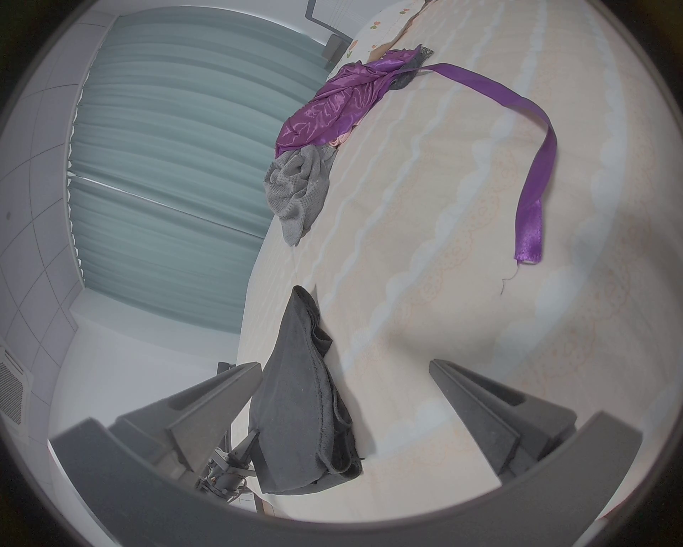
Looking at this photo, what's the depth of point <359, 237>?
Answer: It's 0.191 m away.
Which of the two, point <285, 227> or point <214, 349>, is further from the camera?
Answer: Point <214, 349>, I'd say.
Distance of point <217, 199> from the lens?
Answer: Somewhere near 1.323 m.
